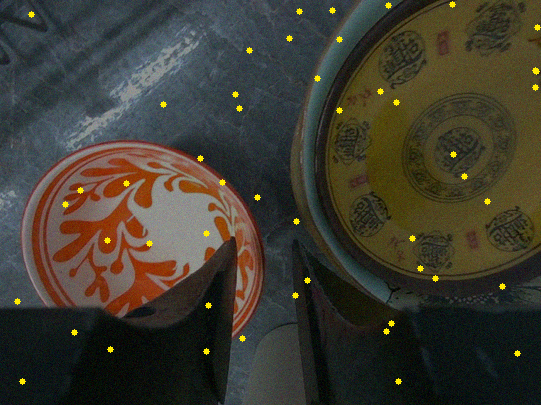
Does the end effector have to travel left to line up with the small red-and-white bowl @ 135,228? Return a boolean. True
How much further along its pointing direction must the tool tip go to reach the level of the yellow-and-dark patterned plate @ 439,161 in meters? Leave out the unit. 0.042
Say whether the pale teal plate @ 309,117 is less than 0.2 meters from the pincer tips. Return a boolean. True
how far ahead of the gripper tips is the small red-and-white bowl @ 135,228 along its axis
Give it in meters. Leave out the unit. 0.035
